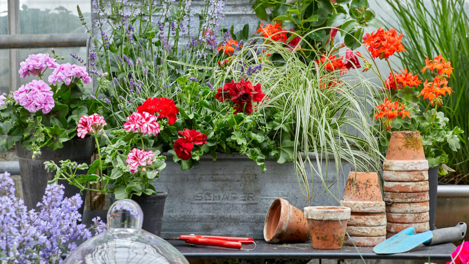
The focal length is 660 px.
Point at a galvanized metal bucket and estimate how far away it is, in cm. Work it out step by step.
Pixel: (237, 194)
Opposite edges: (165, 204), (344, 180)
Span in the image = sqrt((344 - 165)^2 + (204 - 180)^2) = 181 px
Physical span ≈ 50.7 cm
Distance from the camera = focal length * physical span / span in the image = 660 * 50.7 / 181 = 184.9 cm
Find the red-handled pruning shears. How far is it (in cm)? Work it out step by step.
Pixel: (217, 241)
Opposite edges: (167, 238), (254, 244)
Span in the image = sqrt((254 - 167)^2 + (244 - 238)^2) = 87 px
Physical span ≈ 23.0 cm
Distance from the camera = focal length * physical span / span in the image = 660 * 23.0 / 87 = 174.5 cm
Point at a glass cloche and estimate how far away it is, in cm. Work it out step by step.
Pixel: (125, 241)
Opposite edges: (78, 246), (186, 259)
Span in the image = sqrt((186 - 78)^2 + (259 - 246)^2) = 109 px
Physical span ≈ 21.3 cm
Distance from the camera = focal length * physical span / span in the image = 660 * 21.3 / 109 = 129.0 cm
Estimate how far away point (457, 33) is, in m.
2.28
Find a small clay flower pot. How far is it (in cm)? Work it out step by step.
Pixel: (405, 175)
Opposite edges: (383, 175), (428, 175)
Span in the image = 428 - 383 = 45 px
Physical span ≈ 12.2 cm
Distance from the camera = focal length * physical span / span in the image = 660 * 12.2 / 45 = 178.9 cm
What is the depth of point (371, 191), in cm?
175.3
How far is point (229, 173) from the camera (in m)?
1.86
